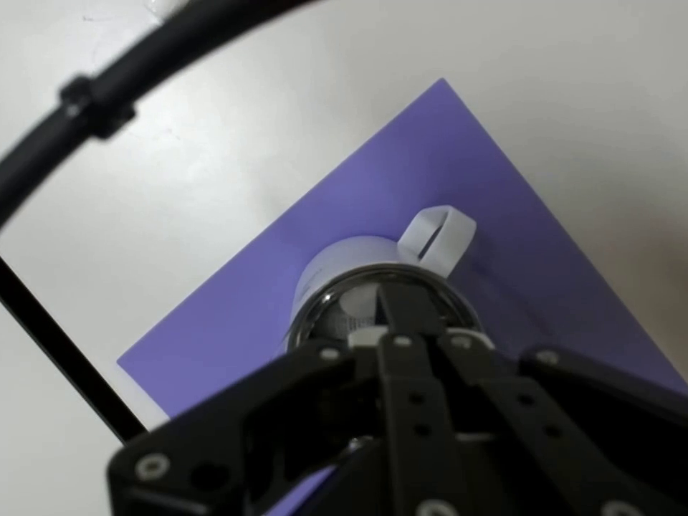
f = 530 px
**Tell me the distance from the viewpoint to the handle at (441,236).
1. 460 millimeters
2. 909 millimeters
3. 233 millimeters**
3. 233 millimeters

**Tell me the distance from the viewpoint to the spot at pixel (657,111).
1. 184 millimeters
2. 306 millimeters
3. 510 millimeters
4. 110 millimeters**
2. 306 millimeters

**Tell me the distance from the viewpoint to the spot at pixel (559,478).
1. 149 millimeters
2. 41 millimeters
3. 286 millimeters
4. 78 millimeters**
4. 78 millimeters

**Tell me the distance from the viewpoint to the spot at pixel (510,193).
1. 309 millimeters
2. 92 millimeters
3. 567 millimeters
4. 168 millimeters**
1. 309 millimeters

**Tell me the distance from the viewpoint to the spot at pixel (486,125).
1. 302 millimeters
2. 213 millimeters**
1. 302 millimeters

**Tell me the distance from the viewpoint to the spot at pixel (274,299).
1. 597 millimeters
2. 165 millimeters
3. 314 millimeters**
3. 314 millimeters

